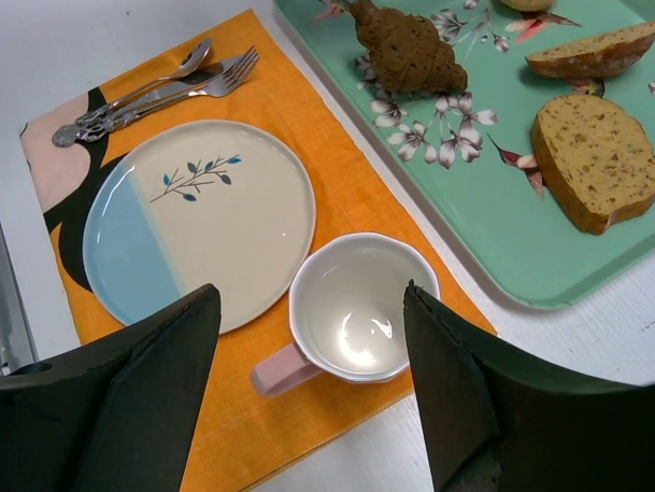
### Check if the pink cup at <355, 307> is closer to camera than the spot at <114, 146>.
yes

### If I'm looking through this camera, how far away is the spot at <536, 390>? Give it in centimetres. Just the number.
6.1

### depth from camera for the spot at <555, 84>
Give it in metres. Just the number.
0.392

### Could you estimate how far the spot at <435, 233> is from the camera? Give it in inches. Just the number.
14.0

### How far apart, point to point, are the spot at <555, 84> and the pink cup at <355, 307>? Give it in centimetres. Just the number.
28.6

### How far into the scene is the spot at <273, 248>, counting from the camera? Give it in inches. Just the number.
14.0

